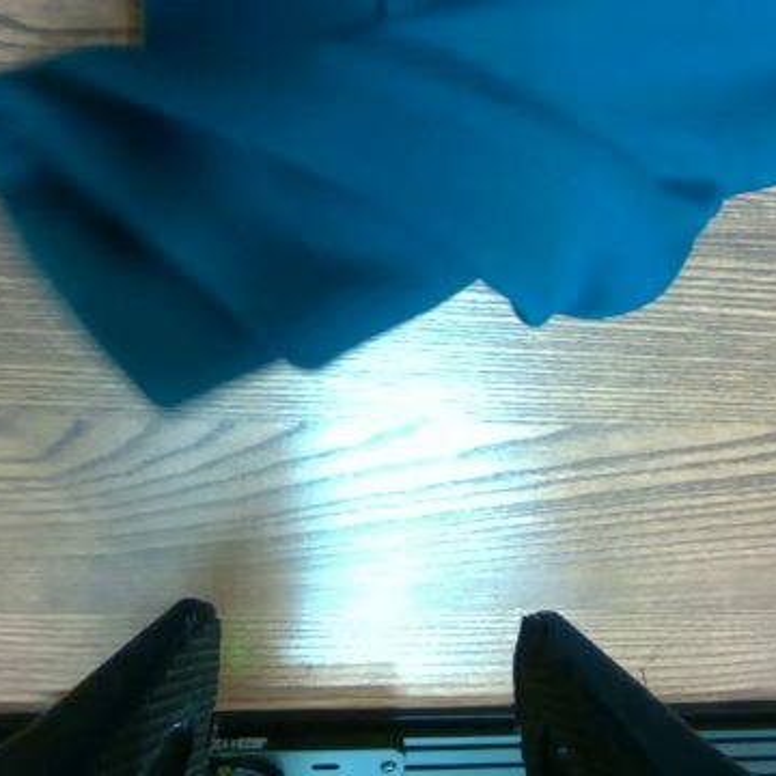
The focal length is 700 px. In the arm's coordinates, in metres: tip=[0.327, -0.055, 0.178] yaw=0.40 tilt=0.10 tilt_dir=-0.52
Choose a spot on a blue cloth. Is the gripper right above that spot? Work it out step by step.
Blue cloth: at (272, 175)
Spot straight below the gripper: (340, 219)
Gap right in the picture ≈ -0.023 m
Gap up in the picture ≈ 0.016 m
Picture right, in the arm's axes = (cos(yaw), sin(yaw)) = (cos(0.40), sin(0.40)) = (0.921, 0.389)
Picture up, in the arm's axes = (-sin(yaw), cos(yaw)) = (-0.389, 0.921)
Move = gap right × picture right + gap up × picture up = -0.023 × (0.921, 0.389) + 0.016 × (-0.389, 0.921) = (-0.027, 0.006) m
Goal = tip + move = (0.327, -0.055) + (-0.027, 0.006) = (0.300, -0.049) m
Length of the move = √((-0.027)² + 0.006²) = 0.028 m
Lined up (within 0.02 m)? 0.028 ≥ 0.02, so no
